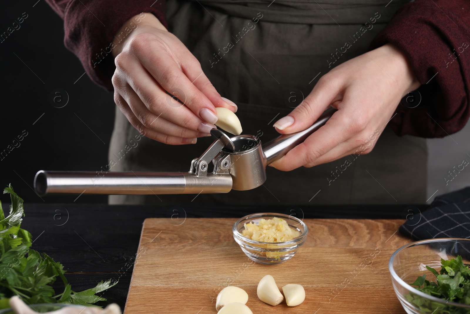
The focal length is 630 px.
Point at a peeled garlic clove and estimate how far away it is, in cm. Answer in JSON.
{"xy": [231, 296], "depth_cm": 54.0}
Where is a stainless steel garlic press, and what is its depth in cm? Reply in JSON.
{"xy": [222, 179], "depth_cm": 56.2}
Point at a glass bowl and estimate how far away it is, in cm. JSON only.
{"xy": [270, 247], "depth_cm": 58.4}
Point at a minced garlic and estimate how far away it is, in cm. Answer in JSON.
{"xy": [270, 230], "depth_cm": 60.2}
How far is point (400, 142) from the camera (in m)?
0.794
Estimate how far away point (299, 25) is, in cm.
74.2
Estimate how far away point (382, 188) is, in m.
0.809
